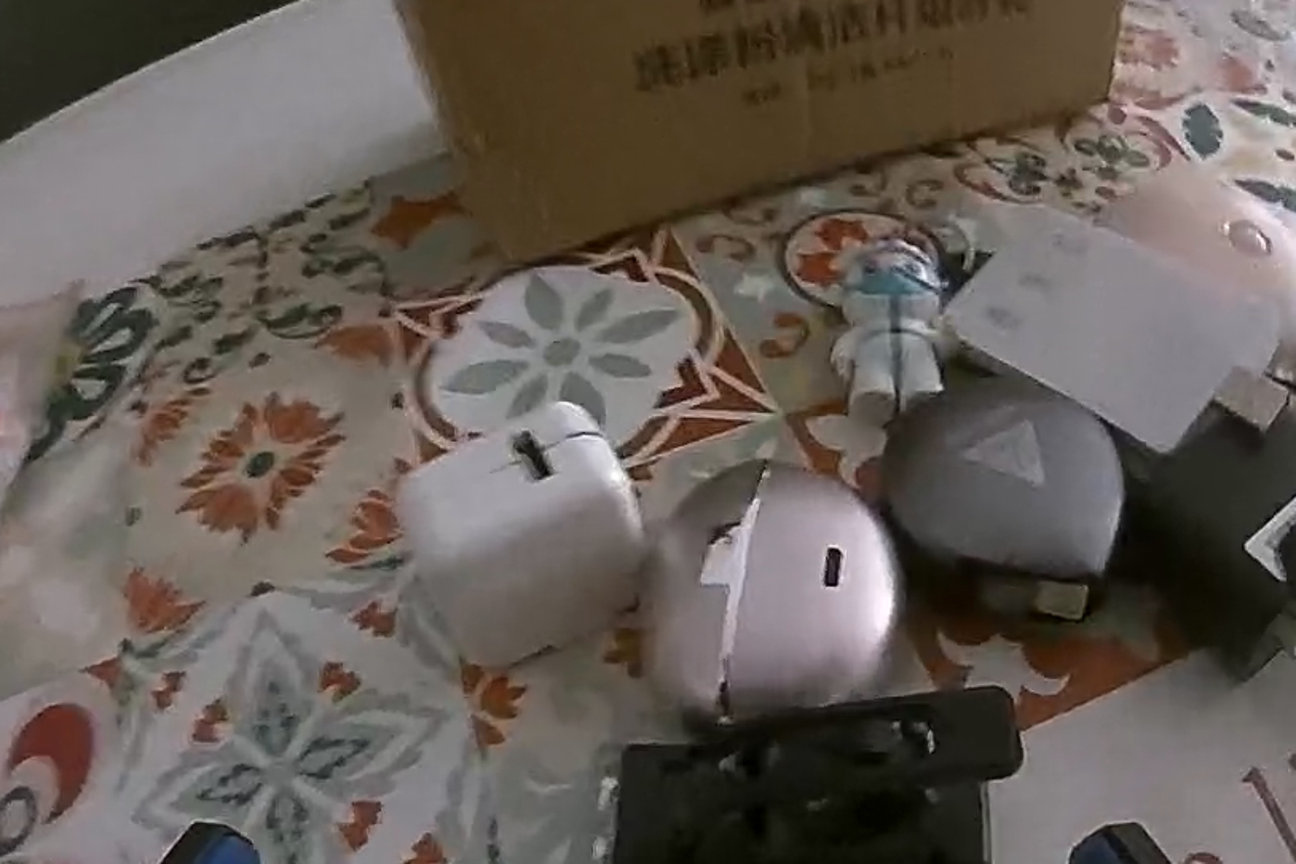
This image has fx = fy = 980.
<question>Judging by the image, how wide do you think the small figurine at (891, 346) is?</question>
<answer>0.024 metres.</answer>
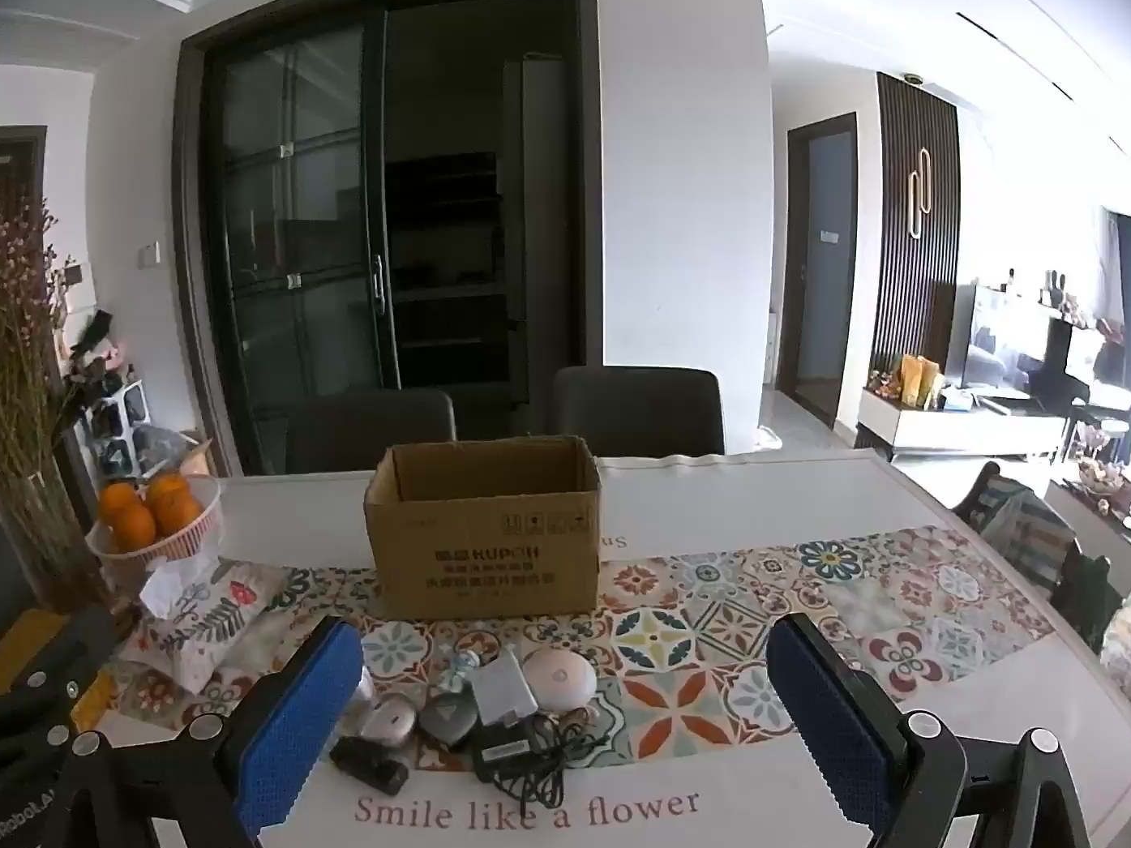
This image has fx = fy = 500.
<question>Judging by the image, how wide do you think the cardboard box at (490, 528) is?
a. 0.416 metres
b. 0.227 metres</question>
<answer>b</answer>
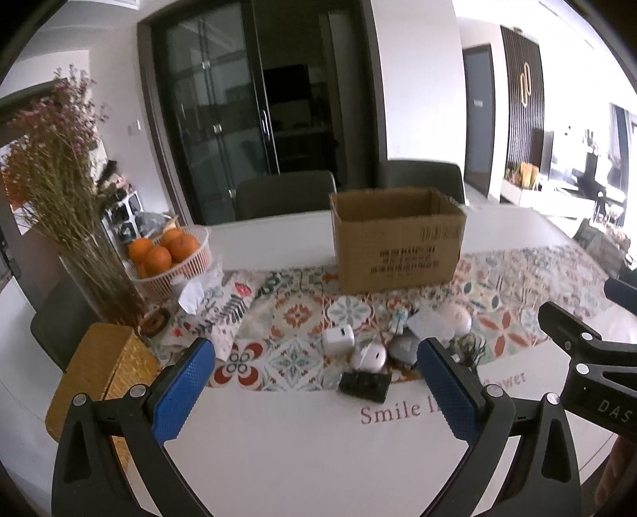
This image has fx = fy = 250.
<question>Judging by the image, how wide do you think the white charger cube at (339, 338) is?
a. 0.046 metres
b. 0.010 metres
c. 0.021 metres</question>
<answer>a</answer>
